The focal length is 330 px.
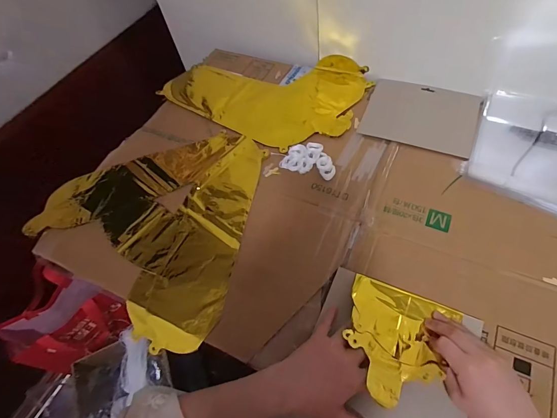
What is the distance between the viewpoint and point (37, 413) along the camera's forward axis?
4.060 feet

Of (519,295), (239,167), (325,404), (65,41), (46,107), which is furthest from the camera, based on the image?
(65,41)

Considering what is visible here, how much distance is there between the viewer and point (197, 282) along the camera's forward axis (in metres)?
0.494

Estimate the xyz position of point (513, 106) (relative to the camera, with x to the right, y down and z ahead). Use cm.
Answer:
(45.0, -19.7, 62.0)

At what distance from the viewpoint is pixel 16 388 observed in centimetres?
111.5

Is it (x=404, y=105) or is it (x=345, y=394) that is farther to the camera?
(x=404, y=105)

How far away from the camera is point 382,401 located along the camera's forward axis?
354 mm

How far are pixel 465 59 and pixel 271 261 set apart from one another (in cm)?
53.4

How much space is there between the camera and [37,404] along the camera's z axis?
1.214 meters

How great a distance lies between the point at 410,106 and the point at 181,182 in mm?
459

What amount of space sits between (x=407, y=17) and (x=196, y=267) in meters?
0.583

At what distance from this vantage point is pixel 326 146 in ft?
1.954

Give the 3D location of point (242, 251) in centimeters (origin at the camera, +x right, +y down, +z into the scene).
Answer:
(-5.3, 6.3, 50.5)

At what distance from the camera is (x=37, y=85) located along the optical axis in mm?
977

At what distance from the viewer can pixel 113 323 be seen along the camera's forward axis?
3.466ft

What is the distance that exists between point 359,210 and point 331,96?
0.295 meters

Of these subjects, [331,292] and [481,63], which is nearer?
[331,292]

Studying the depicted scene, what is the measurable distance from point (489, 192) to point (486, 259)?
0.117 meters

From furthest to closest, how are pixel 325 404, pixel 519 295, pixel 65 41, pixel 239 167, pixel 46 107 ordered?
pixel 65 41 → pixel 46 107 → pixel 239 167 → pixel 519 295 → pixel 325 404

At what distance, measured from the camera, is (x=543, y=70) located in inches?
22.49

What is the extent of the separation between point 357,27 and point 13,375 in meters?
1.376

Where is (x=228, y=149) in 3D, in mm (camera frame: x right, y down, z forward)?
(-91, -110, 621)

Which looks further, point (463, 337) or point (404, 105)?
point (404, 105)
